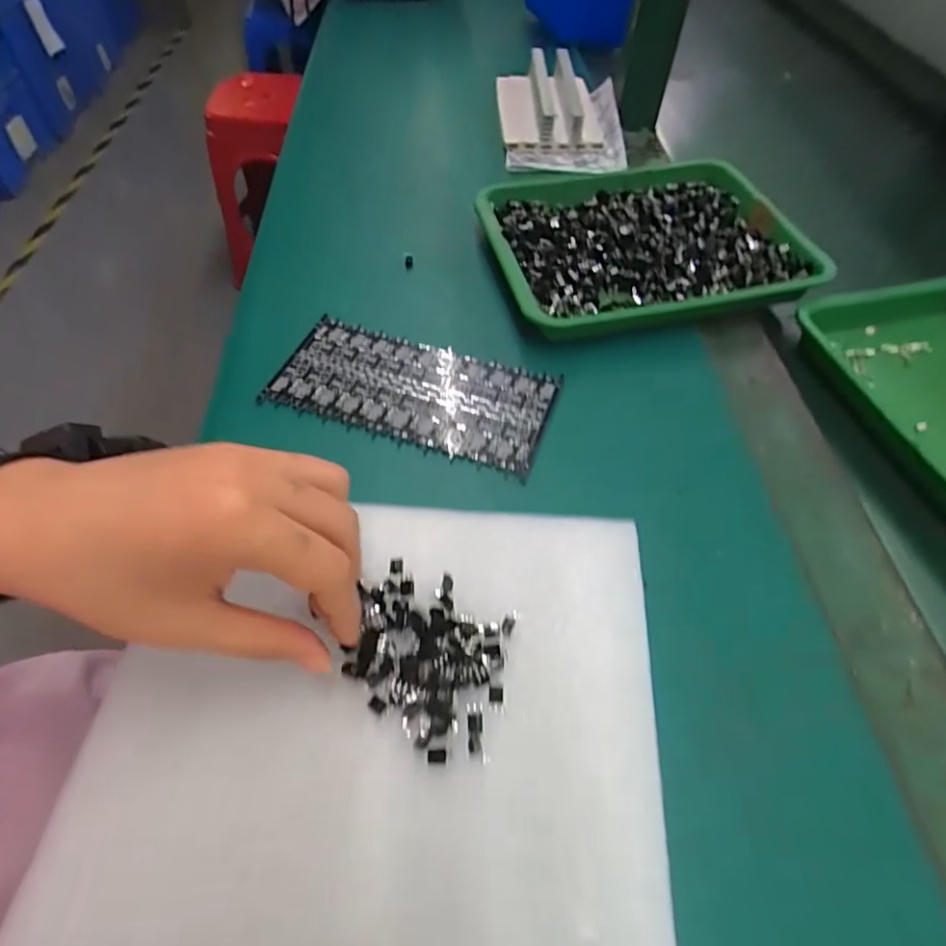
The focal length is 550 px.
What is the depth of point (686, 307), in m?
0.392
